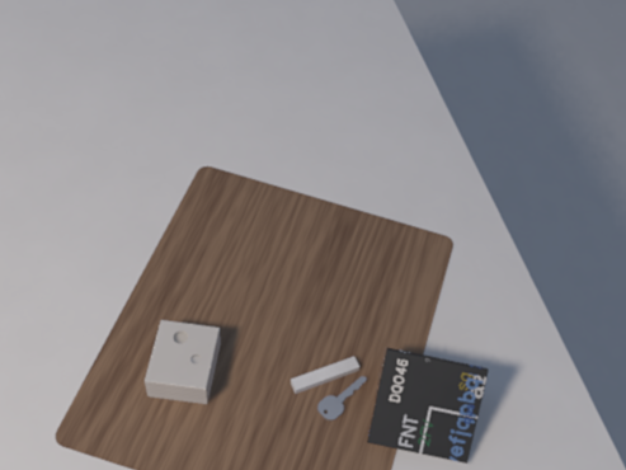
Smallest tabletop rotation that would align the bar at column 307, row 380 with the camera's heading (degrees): 63 degrees
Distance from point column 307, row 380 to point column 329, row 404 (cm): 2.9cm
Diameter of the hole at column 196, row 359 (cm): 0.9cm
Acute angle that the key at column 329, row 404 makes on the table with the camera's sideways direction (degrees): 43 degrees
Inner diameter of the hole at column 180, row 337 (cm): 1.3cm
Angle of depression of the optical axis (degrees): 54 degrees
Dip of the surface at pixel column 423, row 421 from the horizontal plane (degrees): 44 degrees
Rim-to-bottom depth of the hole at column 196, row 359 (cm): 0.3cm
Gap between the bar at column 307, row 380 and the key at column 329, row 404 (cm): 0.8cm
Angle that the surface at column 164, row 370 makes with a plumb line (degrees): 90 degrees
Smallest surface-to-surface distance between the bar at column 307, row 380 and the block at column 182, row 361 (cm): 6.9cm
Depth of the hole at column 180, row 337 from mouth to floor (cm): 0.5cm
